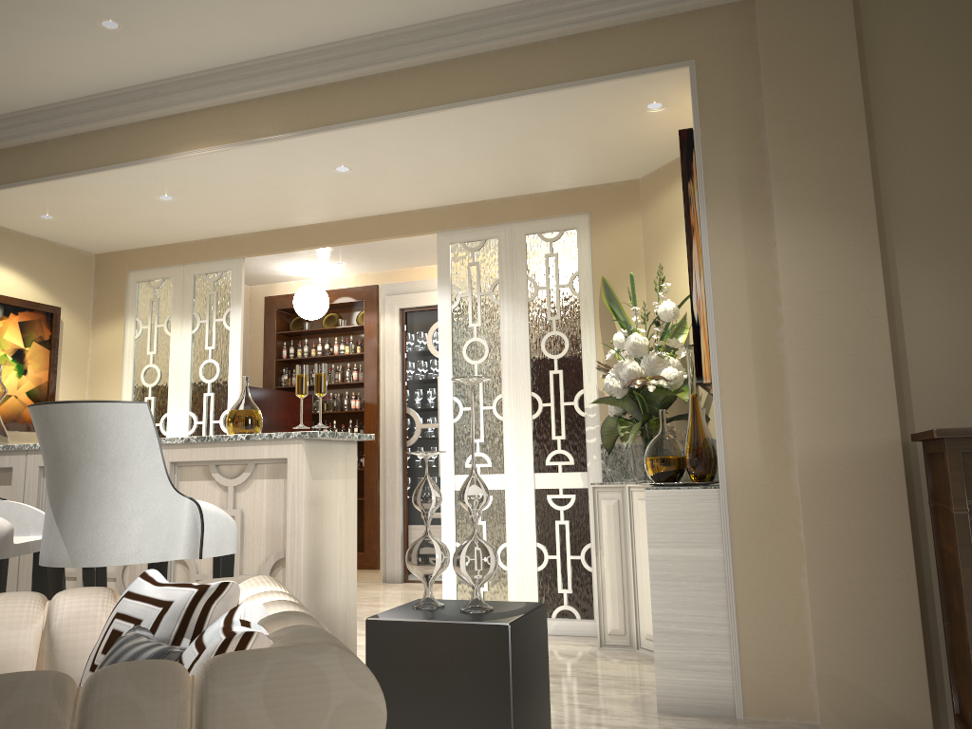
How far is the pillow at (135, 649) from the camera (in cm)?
116.8
